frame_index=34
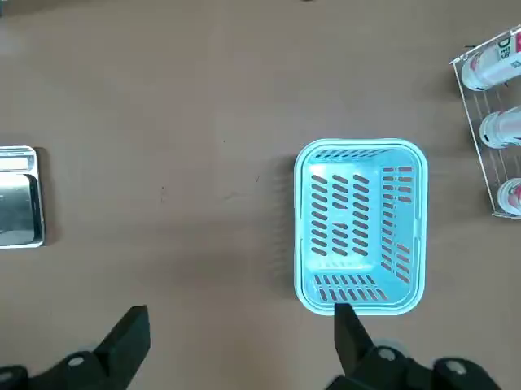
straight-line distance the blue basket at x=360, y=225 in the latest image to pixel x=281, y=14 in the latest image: 44.3 centimeters.
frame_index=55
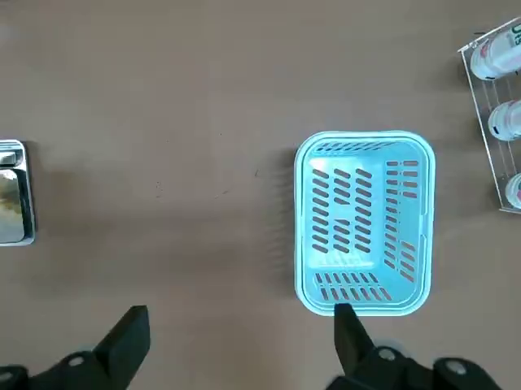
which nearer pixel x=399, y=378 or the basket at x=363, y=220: Pixel x=399, y=378.
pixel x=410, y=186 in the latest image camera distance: 49.6 centimeters.
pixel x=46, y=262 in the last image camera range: 63.5 centimeters.
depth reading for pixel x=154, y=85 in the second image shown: 59.4 centimeters.
